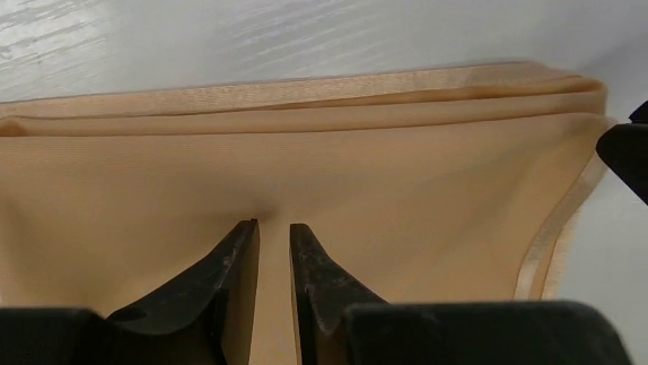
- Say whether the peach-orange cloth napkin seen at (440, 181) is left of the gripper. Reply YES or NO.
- NO.
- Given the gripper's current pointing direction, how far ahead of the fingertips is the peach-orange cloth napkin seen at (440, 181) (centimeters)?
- 3.2 cm.
